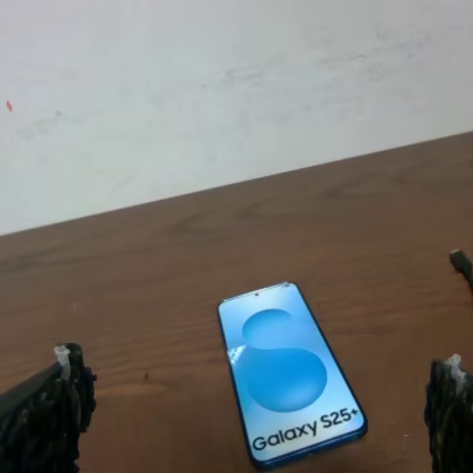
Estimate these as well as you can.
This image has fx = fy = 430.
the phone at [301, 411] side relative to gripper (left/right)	right
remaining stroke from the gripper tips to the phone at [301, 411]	0.123 metres
